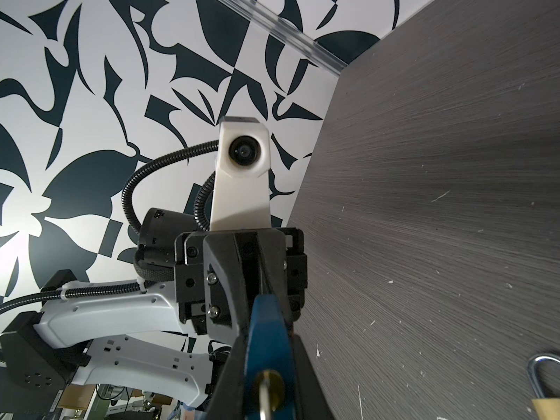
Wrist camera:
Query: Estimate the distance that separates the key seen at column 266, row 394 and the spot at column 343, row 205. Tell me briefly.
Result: Looks like 434 millimeters.
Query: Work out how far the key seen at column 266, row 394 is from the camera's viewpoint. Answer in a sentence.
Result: The camera is 60 millimeters from the key seen at column 266, row 394.
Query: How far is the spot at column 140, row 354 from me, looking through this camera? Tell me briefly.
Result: Around 351 millimeters.
